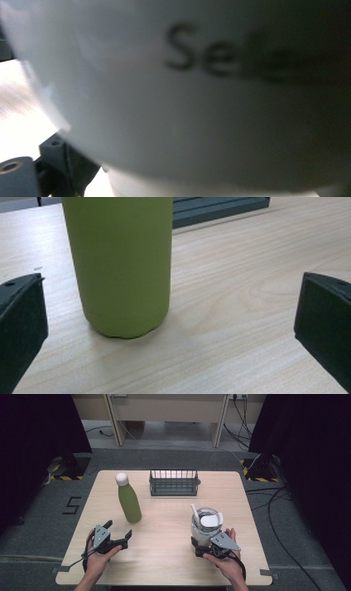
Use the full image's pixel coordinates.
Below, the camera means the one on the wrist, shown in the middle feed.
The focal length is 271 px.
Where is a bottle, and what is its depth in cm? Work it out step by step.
Location: (116, 220)
Opposite edges: (66, 226), (171, 226)
Size in pixels = 171 - 66 = 105 px
Actual size ≈ 6.5 cm
Depth = focal length · actual size / size in pixels = 271 · 6.5 / 105 = 16.8 cm
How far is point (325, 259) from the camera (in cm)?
29.5
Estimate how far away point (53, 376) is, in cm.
17.6
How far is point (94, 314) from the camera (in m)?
0.196
